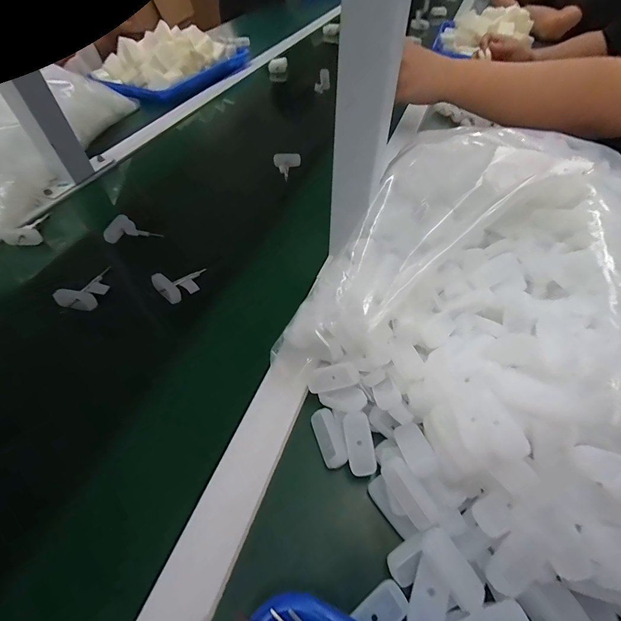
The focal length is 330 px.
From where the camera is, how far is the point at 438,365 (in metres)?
0.250

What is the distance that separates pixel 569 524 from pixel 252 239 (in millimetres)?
848

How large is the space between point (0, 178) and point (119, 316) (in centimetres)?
22.6

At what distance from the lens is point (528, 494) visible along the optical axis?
19.6cm

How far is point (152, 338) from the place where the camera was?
513 millimetres

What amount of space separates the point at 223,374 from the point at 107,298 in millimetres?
213

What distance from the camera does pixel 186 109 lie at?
2.482 ft

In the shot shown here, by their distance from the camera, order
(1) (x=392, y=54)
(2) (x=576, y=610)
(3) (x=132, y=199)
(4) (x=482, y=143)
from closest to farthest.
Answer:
(2) (x=576, y=610), (1) (x=392, y=54), (4) (x=482, y=143), (3) (x=132, y=199)

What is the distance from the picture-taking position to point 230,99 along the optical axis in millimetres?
816

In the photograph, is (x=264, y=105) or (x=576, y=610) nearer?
(x=576, y=610)

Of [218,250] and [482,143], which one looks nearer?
[482,143]

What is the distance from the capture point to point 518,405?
0.202 metres

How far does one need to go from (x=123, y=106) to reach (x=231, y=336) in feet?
1.549

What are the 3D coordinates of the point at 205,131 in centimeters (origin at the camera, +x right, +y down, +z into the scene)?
(-25.9, -44.4, 81.8)

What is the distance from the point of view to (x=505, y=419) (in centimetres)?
20.1

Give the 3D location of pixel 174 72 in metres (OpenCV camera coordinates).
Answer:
(-0.281, -0.491, 0.682)

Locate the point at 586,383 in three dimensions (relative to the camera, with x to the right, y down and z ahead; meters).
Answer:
(0.174, 0.046, 0.208)

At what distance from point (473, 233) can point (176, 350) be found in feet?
1.484

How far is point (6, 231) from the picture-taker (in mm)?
404

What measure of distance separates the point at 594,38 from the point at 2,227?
1.112 m

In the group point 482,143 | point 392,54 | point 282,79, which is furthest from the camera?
point 282,79

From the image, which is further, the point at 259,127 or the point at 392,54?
the point at 259,127

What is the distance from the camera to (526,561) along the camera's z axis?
7.55 inches
